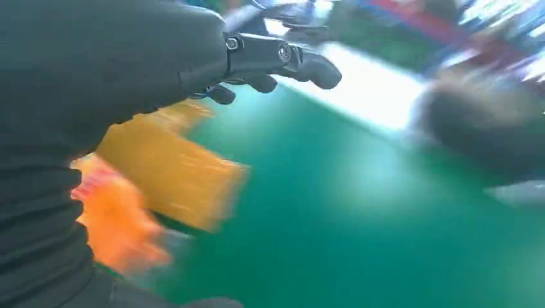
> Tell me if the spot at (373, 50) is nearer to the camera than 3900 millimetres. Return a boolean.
True
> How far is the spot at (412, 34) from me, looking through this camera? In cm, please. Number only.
193.7
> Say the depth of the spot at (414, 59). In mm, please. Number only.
1972
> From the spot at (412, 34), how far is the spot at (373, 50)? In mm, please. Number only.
299
